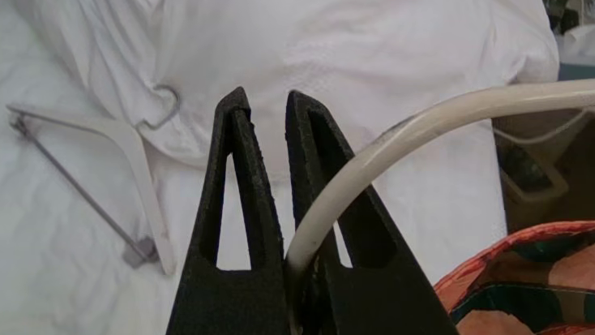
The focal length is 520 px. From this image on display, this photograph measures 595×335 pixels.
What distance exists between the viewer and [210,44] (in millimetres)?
828

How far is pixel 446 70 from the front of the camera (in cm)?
91.9

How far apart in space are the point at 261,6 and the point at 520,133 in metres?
0.925

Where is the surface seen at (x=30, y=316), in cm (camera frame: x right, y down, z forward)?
(-37.5, 21.0, 70.9)

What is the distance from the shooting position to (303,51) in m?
0.831

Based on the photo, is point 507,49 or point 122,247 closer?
point 122,247

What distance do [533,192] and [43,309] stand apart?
4.166 feet

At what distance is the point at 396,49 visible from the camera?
2.891 feet

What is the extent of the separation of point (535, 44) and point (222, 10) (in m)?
0.604

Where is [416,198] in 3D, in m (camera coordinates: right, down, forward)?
(0.208, 0.052, 0.968)

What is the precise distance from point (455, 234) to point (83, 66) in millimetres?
729

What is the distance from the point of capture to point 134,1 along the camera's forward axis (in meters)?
0.832

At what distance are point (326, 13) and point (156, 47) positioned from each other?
0.957ft

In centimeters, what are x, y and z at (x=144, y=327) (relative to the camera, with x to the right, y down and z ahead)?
(-21.6, 22.4, 73.2)

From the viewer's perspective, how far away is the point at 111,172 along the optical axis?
882 millimetres

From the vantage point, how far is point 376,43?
34.23 inches

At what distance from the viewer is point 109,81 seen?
35.77 inches

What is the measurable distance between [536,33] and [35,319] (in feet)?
3.315

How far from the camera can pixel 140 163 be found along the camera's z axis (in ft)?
2.776

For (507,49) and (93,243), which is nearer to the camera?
(93,243)
